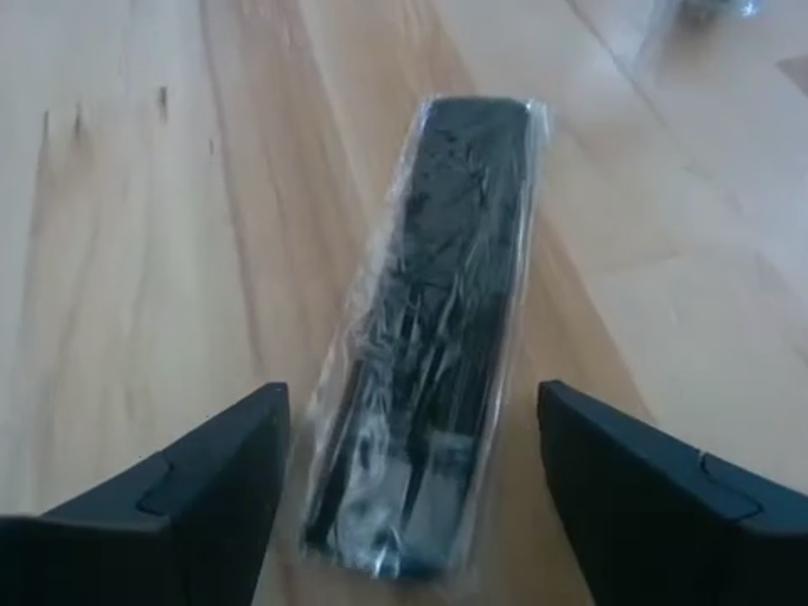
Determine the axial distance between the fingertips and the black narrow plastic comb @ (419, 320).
0.01 metres

